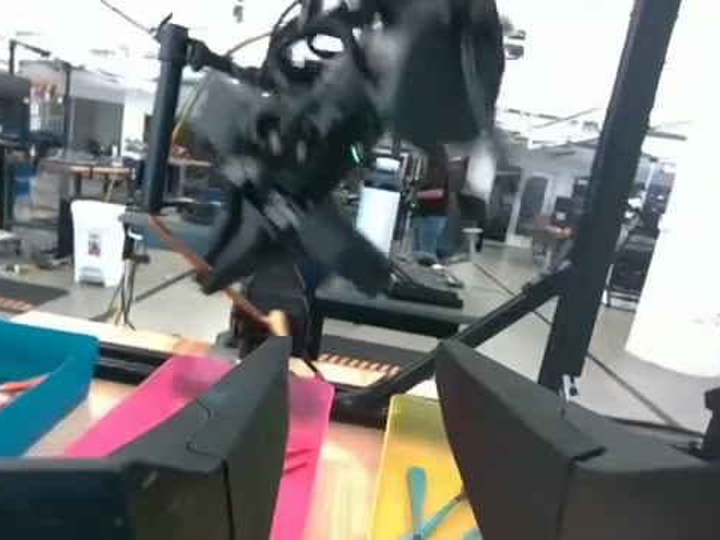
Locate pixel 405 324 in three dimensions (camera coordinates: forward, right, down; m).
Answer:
(0.969, 0.087, 0.108)

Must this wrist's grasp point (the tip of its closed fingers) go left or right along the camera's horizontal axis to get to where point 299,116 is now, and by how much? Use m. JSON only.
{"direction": "left", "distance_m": 0.037}

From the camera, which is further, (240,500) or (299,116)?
(299,116)

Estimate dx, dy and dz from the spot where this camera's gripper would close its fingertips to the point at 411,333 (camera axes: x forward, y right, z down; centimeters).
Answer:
(86.4, 9.9, 10.6)

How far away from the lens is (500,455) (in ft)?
0.256

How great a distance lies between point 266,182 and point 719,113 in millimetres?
4423

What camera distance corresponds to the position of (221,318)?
3.274 m

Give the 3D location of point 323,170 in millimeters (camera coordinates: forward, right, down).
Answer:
(296, -23, -61)

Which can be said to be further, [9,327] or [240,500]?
[9,327]

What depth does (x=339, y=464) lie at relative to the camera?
503 mm

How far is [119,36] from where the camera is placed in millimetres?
4684

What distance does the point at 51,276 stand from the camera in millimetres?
3559

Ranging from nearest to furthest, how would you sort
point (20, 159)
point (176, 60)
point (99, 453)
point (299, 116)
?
point (299, 116) < point (99, 453) < point (176, 60) < point (20, 159)

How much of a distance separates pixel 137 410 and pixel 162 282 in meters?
3.633

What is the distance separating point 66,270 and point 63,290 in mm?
509

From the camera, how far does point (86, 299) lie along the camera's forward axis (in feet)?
10.667

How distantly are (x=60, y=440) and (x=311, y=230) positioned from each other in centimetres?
37.0

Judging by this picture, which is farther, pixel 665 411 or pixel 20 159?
pixel 20 159

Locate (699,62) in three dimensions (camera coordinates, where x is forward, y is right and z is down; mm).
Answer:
(3794, 2503, -1538)

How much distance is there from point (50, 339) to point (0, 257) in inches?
165.46

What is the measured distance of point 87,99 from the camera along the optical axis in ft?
15.590

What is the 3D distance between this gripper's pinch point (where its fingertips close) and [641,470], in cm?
6.4

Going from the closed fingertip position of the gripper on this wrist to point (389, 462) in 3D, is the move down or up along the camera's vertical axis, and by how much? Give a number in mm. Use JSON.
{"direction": "down", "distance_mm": 185}

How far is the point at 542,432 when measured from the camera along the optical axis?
6.7cm

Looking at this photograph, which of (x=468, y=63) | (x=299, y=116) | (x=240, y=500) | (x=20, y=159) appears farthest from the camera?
(x=20, y=159)

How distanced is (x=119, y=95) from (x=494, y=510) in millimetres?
5657

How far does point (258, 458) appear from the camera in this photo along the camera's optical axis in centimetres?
7.2
